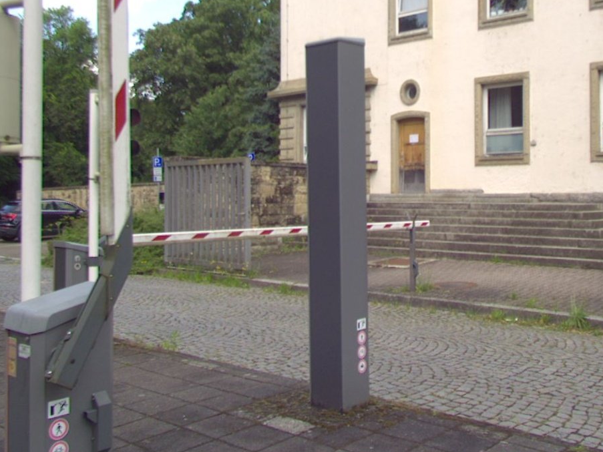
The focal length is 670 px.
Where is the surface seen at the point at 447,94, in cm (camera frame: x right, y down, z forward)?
(396, -346, 1756)

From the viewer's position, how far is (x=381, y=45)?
19039 mm

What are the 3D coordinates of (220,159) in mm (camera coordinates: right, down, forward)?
(-1584, -1293, 13283)

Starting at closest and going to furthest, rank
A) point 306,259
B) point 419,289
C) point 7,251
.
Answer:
1. point 419,289
2. point 306,259
3. point 7,251

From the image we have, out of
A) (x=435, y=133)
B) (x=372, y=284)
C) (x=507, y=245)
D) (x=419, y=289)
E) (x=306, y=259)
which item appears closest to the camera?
(x=419, y=289)

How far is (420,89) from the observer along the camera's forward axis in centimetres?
1810

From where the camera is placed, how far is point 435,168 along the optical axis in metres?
17.9

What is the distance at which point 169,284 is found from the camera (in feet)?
40.0

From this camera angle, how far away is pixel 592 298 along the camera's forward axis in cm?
919

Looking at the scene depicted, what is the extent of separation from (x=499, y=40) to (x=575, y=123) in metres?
2.94

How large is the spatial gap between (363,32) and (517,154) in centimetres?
1339

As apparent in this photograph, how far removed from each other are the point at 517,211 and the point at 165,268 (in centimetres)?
762

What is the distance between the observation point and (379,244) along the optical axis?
15204 mm

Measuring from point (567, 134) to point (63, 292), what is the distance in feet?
37.3

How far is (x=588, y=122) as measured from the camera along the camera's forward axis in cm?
1489

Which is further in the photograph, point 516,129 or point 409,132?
point 409,132

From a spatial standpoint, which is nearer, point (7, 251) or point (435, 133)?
point (435, 133)

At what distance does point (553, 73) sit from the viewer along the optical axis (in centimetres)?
1545

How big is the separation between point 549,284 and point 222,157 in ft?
26.6

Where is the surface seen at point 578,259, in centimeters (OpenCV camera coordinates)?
(500, 59, 1167)

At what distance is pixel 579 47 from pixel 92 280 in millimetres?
11730

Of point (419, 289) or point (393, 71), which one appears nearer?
point (419, 289)

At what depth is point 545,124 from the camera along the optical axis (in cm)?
1565
